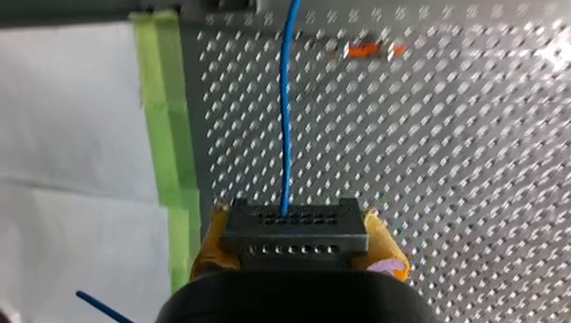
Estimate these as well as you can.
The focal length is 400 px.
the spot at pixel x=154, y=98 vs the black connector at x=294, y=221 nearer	The black connector at x=294, y=221.
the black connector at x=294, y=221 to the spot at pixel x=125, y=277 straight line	0.49 m.
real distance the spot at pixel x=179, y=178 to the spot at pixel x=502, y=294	0.37 m.
